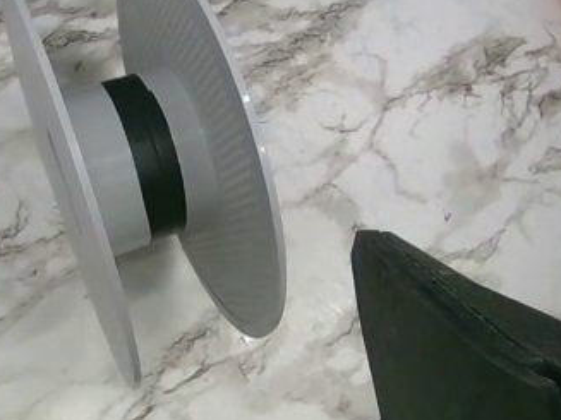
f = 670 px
Should the disc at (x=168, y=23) go down or up in the frame in order to reach the spool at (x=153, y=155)? Format: JSON
Answer: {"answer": "down"}
To keep away from the spool, should the gripper head left or head right? Format: JSON
Answer: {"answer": "right"}
Is it left or right that the disc needs to move in order to be horizontally centred in the image? Format: JSON
Answer: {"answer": "right"}
